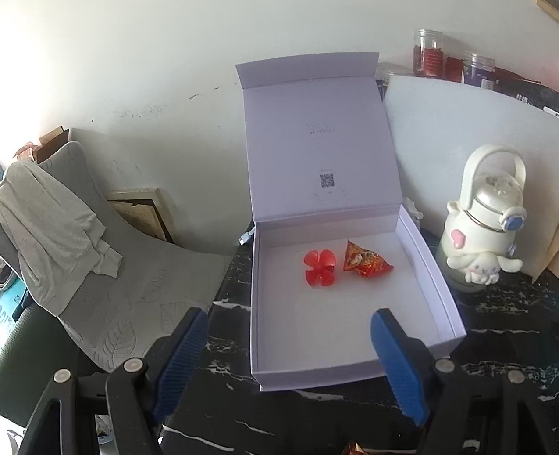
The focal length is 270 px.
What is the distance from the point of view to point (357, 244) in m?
0.403

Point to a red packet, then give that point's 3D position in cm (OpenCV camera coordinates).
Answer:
(365, 265), at (11.4, 5.0, 34.2)

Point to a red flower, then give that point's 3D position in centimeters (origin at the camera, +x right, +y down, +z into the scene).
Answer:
[319,268], at (5.3, 5.4, 35.1)

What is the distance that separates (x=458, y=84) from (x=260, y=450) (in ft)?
1.672

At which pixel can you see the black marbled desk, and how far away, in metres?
(300,428), 0.222 metres

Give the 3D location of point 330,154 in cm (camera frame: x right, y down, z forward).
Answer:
(7.5, -10.9, 38.5)

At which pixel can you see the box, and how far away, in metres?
(431, 270), 0.295 metres

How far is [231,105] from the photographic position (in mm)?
590

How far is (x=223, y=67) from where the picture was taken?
1.736ft

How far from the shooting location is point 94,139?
75.6 cm

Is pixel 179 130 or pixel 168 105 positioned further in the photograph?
pixel 179 130

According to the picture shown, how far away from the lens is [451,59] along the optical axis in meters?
0.353

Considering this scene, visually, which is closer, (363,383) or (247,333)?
(363,383)

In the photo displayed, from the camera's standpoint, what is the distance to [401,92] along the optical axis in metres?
0.358

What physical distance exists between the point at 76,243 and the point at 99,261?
4.02 inches

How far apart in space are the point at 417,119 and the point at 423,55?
0.162 m

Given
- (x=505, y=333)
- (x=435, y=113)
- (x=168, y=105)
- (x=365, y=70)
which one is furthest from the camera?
(x=168, y=105)

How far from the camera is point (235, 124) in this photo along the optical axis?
62.1 cm

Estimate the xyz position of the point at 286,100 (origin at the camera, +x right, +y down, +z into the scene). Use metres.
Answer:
(0.010, -0.202, 0.397)

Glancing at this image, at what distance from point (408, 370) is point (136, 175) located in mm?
947

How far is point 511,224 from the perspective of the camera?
8.05 inches
